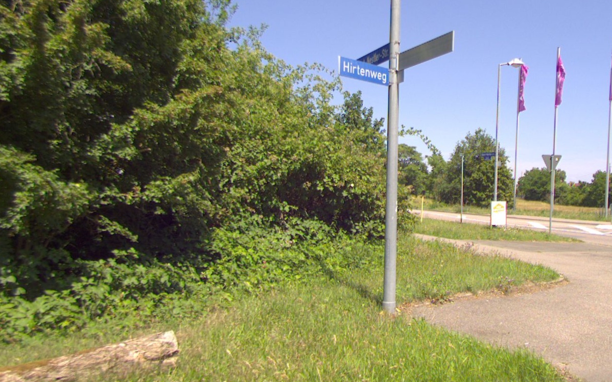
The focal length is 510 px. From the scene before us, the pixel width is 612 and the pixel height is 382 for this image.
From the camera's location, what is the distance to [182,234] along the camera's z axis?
33.0 feet

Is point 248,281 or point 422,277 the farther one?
point 248,281

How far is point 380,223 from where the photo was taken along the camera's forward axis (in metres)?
11.6

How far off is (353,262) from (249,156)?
12.4 ft

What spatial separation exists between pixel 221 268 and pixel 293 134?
4.11 metres

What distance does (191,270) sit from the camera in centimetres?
863

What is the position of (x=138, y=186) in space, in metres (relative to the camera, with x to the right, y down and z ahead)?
(-2.30, -0.05, 7.39)

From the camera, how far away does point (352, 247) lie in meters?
9.30

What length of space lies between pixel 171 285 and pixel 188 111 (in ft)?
8.10

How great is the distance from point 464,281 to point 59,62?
240 inches

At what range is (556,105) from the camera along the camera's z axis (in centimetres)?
3518

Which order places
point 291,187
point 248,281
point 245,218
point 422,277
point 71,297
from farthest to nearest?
1. point 291,187
2. point 245,218
3. point 248,281
4. point 422,277
5. point 71,297

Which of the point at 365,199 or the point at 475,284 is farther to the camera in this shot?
the point at 365,199

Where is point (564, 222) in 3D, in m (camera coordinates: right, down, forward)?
(14.27, 1.67, 26.56)

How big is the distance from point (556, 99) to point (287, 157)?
1211 inches

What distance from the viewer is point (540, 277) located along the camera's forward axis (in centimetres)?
787

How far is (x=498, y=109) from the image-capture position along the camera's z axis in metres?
19.2

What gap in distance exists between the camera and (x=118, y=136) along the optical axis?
7.54m

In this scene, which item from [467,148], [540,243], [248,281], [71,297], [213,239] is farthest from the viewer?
[467,148]

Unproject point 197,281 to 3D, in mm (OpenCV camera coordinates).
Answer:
(-1672, 1382, 8181)

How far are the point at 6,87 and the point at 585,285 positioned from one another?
27.9 feet

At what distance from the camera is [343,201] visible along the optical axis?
38.0 feet

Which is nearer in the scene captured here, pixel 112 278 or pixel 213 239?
pixel 112 278
